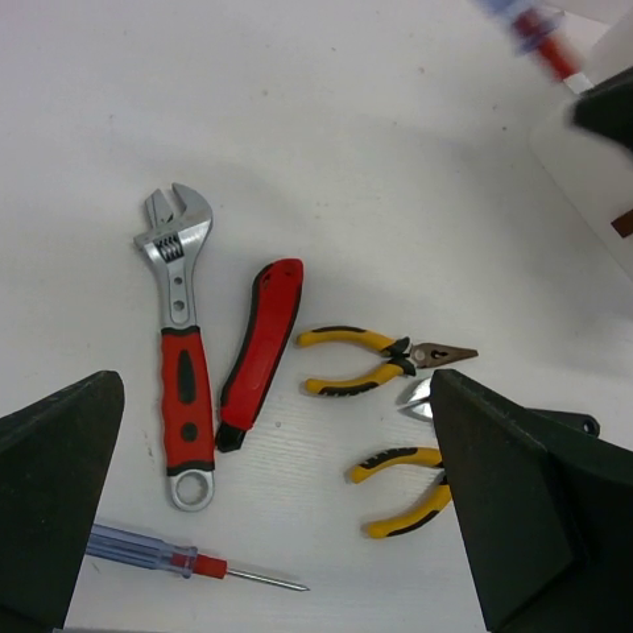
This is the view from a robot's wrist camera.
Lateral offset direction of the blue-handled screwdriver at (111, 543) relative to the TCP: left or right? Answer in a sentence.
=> To center on the blue-handled screwdriver at (111, 543), the arm must translate left.
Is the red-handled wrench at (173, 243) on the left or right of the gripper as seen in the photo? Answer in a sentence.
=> The red-handled wrench at (173, 243) is positioned to the gripper's left.
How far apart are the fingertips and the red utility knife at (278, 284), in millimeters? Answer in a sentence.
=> The distance from the fingertips to the red utility knife at (278, 284) is 262 mm.
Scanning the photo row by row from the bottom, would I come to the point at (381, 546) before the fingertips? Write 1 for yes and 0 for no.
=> 1.
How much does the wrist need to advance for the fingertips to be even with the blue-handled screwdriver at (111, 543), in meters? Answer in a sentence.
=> Only counting the approach direction, the blue-handled screwdriver at (111, 543) is forward of the fingertip plane by 0.018 m.
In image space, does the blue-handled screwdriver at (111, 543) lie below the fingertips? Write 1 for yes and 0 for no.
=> 1.
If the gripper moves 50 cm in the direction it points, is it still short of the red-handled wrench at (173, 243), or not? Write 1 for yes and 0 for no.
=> 0
